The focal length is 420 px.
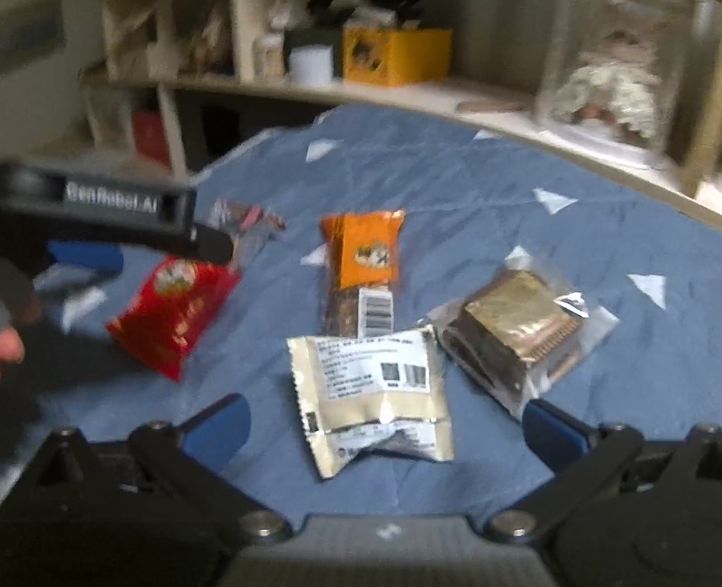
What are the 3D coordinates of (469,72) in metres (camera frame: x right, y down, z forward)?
(0.192, -0.407, 0.686)

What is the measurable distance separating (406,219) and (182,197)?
196mm

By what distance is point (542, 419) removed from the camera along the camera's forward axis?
109 millimetres

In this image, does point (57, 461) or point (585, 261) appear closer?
point (57, 461)

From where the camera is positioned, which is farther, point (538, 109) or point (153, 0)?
point (153, 0)

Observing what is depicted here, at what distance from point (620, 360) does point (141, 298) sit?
0.287 metres

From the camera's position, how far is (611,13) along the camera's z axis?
1.072ft

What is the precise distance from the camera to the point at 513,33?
599 mm

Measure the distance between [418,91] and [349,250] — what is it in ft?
1.420

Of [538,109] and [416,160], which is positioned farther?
[538,109]

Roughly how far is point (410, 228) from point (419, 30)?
44.8 centimetres

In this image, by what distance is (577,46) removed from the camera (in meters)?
0.367

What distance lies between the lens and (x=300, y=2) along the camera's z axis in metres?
0.654

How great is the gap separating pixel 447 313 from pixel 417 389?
55 mm

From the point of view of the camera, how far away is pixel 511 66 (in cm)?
63.3

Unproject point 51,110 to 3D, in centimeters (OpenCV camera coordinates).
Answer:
(-151.1, -88.1, 149.9)

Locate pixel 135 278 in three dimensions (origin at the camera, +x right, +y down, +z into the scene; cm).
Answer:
(-15.9, -1.1, 26.9)

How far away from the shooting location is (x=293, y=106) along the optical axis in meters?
0.651

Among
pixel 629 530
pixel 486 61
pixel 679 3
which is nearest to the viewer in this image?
pixel 629 530

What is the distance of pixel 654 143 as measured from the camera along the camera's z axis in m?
0.369

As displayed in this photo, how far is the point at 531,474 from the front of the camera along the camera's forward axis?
178mm

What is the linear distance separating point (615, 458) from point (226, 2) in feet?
3.135

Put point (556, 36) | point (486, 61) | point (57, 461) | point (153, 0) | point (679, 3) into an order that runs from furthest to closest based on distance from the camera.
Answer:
1. point (153, 0)
2. point (486, 61)
3. point (556, 36)
4. point (679, 3)
5. point (57, 461)
